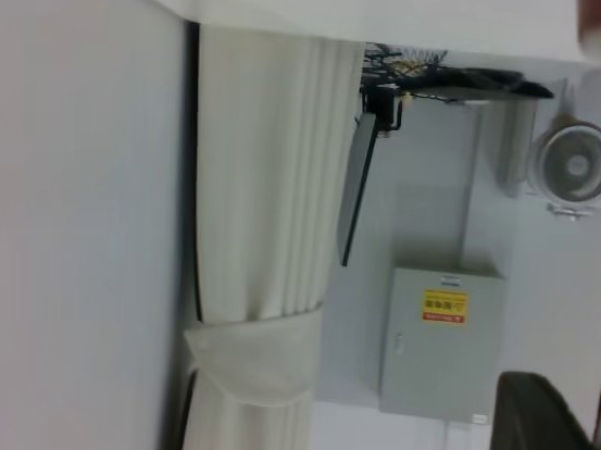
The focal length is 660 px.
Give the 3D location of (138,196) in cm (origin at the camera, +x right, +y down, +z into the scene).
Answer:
(-15.2, -2.7, 62.4)

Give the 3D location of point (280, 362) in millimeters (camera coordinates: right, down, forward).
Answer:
(-24, 167, 798)

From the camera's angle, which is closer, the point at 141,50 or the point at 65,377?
the point at 65,377

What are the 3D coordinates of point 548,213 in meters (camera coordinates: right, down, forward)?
(1.309, -0.060, 3.498)

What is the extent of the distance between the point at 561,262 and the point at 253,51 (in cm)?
317.1

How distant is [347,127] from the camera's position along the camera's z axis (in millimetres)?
816

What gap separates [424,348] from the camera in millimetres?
3664

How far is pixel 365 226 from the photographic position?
3665 mm

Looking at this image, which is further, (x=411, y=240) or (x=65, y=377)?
(x=411, y=240)

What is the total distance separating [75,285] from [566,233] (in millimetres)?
3369

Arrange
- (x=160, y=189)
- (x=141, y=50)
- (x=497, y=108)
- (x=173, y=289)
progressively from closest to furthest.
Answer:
(x=141, y=50)
(x=160, y=189)
(x=173, y=289)
(x=497, y=108)

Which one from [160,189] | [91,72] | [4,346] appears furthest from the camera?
[160,189]

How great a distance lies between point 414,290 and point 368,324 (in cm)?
32.8

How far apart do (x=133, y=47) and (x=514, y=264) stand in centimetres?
327.1

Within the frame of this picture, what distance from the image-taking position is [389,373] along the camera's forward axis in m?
3.720

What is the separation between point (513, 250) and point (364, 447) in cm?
142.4

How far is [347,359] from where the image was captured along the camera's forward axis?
12.399 ft

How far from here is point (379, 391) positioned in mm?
3751

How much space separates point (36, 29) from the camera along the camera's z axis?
423mm

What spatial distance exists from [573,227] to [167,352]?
3.149 metres

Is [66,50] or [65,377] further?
[65,377]

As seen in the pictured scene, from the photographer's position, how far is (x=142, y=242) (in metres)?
0.647

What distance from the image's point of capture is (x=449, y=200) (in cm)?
357.5
